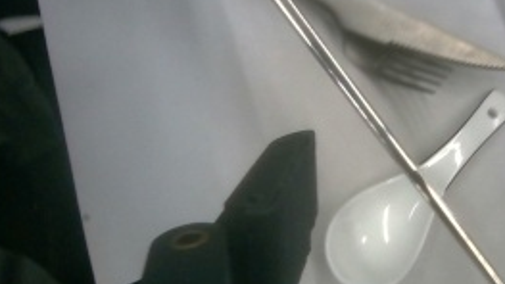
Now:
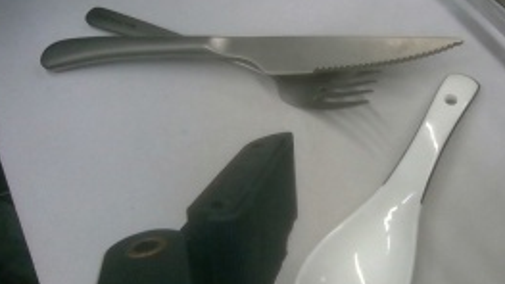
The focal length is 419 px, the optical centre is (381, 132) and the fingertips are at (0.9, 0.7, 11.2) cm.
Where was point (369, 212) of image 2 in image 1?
[400, 184]
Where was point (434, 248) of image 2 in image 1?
[443, 229]
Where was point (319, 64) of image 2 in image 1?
[394, 39]
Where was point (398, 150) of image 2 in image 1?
[436, 141]
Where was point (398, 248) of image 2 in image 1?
[418, 219]
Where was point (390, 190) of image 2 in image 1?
[424, 172]
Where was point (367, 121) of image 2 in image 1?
[415, 103]
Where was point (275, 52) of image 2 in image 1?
[357, 11]
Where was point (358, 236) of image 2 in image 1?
[388, 200]
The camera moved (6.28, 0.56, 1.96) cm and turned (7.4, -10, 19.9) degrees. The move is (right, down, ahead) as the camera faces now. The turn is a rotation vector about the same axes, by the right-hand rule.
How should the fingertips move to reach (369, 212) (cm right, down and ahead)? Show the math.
In image 1: (400, 184)
Lens distortion: small
With the camera's turn undone = (400, 184) rotated by (-7.4, 10, -19.9) degrees = (502, 218)
Shift in x = 502 − 369 = 133 px
Pixels from centre = 502 − 381 = 121 px
Depth = (focal length × move right − pixels from centre × move ahead) ÷ shift = (419 × 6.28 − 121 × 1.96) ÷ 133 = (2631.32 − 237.16) ÷ 133 = 2394.16 ÷ 133 = 18.0 cm
Right of the camera = (x − centre x) × depth ÷ focal length = (369 − 381) × 18.0 ÷ 419 = -0.5 cm
Down from the camera = (y − centre y) × depth ÷ focal length = (212 − 132) × 18.0 ÷ 419 = 3.4 cm
From the fingertips = (right, down, depth) − fingertips = (-0.5, 3.4, 18.0) − (0.9, 0.7, 11.2) = (-1.4, 2.7, 6.8) cm
Would closing now pinch that exact spot? no
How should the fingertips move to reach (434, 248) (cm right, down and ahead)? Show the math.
In image 1: (443, 229)
Lens distortion: small
With the camera's turn undone = (443, 229) rotated by (-7.4, 10, -19.9) degrees = (565, 251)
Shift in x = 565 − 434 = 131 px
Pixels from centre = 565 − 381 = 184 px
Depth = (focal length × move right − pixels from centre × move ahead) ÷ shift = (419 × 6.28 − 184 × 1.96) ÷ 131 = (2631.32 − 360.64) ÷ 131 = 2270.68 ÷ 131 = 17.3 cm
Right of the camera = (x − centre x) × depth ÷ focal length = (434 − 381) × 17.3 ÷ 419 = 2.2 cm
Down from the camera = (y − centre y) × depth ÷ focal length = (248 − 132) × 17.3 ÷ 419 = 4.8 cm
From the fingertips = (right, down, depth) − fingertips = (2.2, 4.8, 17.3) − (0.9, 0.7, 11.2) = (1.3, 4.1, 6.1) cm
Would closing now pinch that exact spot? no
